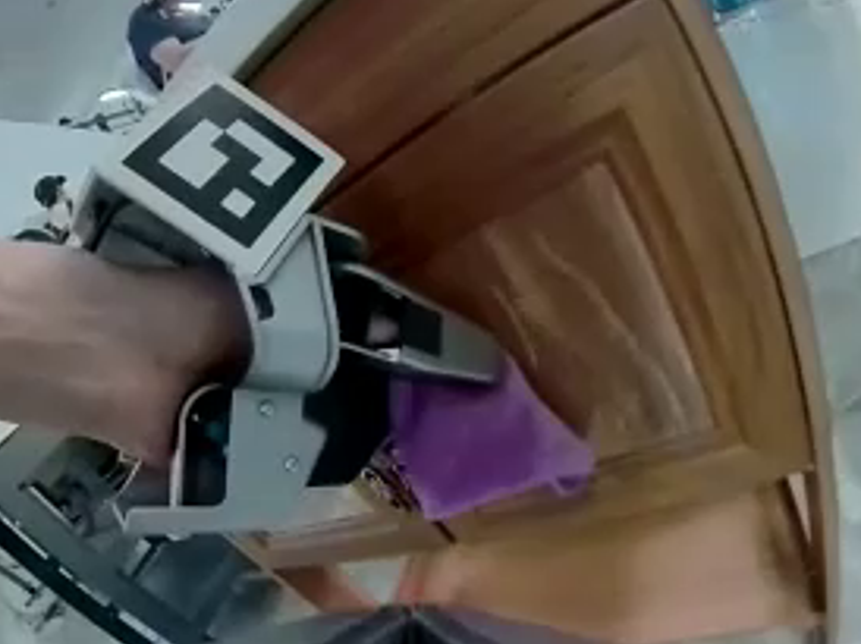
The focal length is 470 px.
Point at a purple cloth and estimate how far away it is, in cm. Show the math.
Position in the image: (472, 450)
Opposite edges: (395, 453), (558, 419)
Size in pixels = √((558 − 395)² + (453 − 419)²) = 167 px
Real size ≈ 8.5 cm
Distance from the camera = focal length × real size ÷ size in pixels = 470 × 8.5 ÷ 167 = 23.9 cm
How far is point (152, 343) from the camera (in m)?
0.145
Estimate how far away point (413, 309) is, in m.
0.191
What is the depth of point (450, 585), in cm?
73.0
